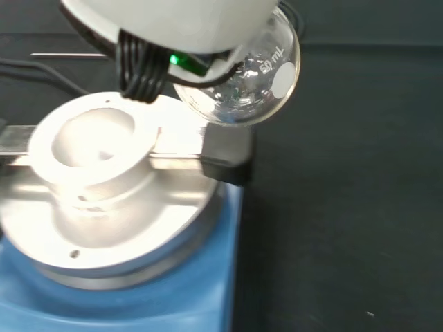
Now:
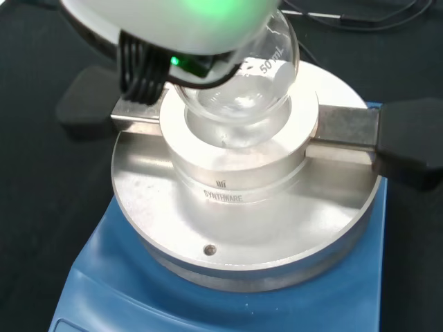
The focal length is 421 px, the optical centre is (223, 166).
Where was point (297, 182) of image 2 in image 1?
[151, 190]
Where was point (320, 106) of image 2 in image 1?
[159, 127]
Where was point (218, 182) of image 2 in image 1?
[79, 196]
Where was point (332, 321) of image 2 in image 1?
[188, 300]
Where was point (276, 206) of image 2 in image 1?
[134, 212]
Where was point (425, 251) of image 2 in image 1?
[288, 240]
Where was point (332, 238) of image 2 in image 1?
[176, 231]
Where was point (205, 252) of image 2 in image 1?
[71, 256]
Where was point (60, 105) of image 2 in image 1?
out of view
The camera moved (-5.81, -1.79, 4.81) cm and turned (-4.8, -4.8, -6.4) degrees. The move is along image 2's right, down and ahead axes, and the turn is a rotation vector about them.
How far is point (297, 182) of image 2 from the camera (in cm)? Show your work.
Same point in image 1: (151, 190)
Lens distortion: small
With the camera's turn undone = (151, 190) rotated by (4.8, 4.8, 6.4) degrees = (187, 149)
Parallax in x = 187 - 297 = -110 px
Pixels from centre = 187 - 223 = -36 px
Depth = (focal length * move right - pixels from centre * move ahead) / parallax = (421 * (-5.81) - (-36) * 4.81) / (-110) = (-2446.01 - (-173.16)) / (-110) = -2272.85 / (-110) = 20.7 cm
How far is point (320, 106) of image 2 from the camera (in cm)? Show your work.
Same point in image 1: (159, 127)
Lens distortion: small
With the camera's turn undone = (159, 127) rotated by (4.8, 4.8, 6.4) degrees = (201, 87)
Parallax in x = 201 - 320 = -119 px
Pixels from centre = 201 - 223 = -22 px
Depth = (focal length * move right - pixels from centre * move ahead) / parallax = (421 * (-5.81) - (-22) * 4.81) / (-119) = (-2446.01 - (-105.82)) / (-119) = -2340.19 / (-119) = 19.7 cm
